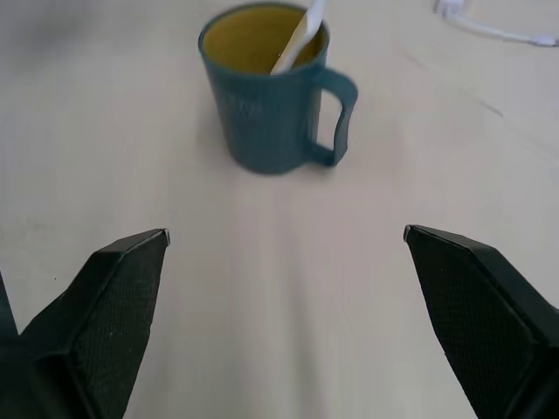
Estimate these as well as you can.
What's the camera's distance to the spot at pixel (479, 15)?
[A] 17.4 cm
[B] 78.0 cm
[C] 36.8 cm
C
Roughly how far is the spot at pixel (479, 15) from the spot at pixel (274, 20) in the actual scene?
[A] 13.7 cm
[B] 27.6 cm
B
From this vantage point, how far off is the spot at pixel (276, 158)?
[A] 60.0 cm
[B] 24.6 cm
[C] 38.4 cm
B
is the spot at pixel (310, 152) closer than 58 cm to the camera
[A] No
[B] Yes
B
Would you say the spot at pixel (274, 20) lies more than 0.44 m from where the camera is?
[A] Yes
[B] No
B
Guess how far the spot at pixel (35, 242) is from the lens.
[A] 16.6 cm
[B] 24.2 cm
B
